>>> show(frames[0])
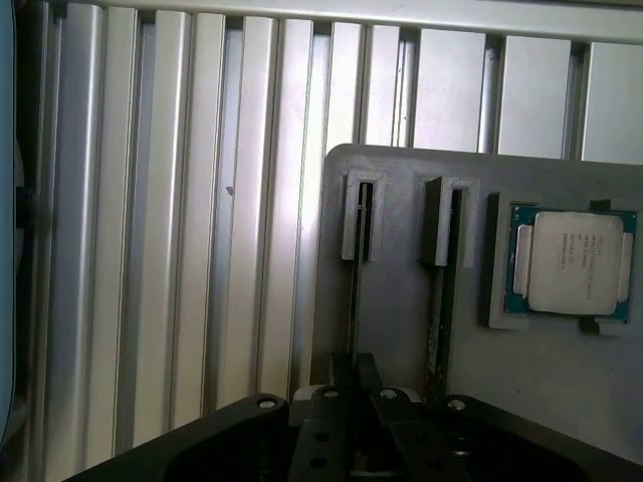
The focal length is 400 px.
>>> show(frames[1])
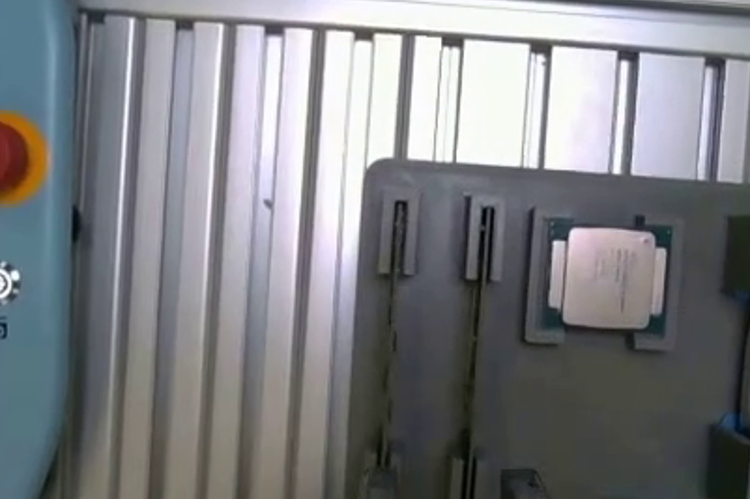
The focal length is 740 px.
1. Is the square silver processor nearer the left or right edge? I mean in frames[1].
right
